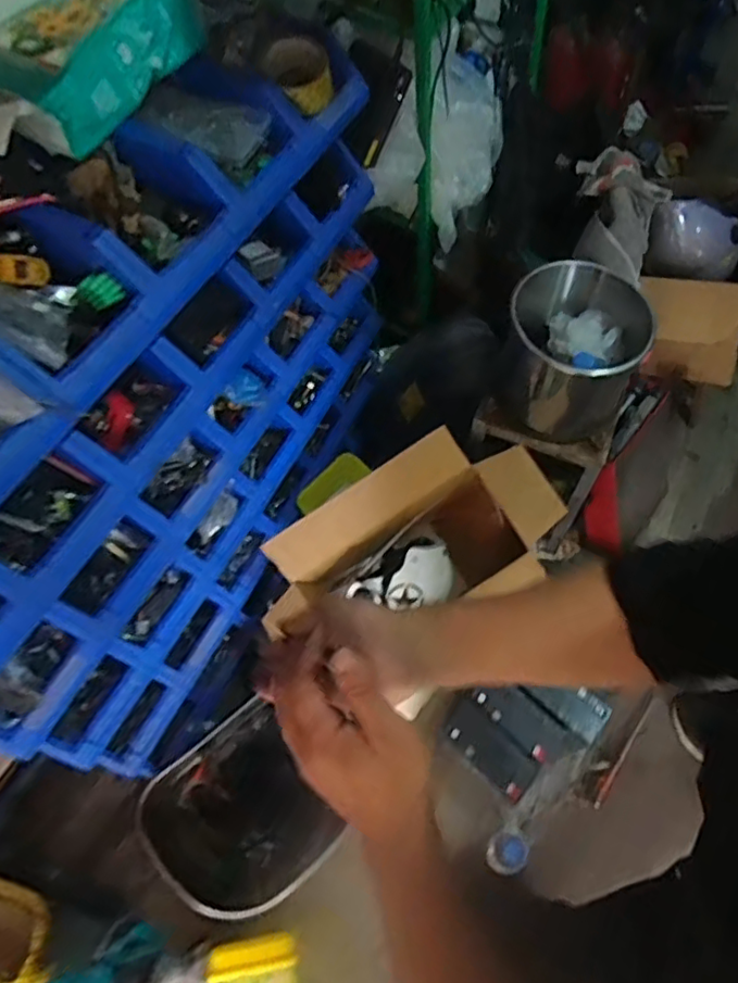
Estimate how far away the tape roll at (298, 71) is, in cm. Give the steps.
Edge pixels: (274, 40), (330, 102)
Actual span ≈ 11.2 cm
Span in pixels = √((330 - 274)² + (102 - 40)²) = 84 px
Focal length ≈ 650 px
Distance = focal length × actual span / span in pixels = 650 × 11.2 / 84 = 86.7 cm
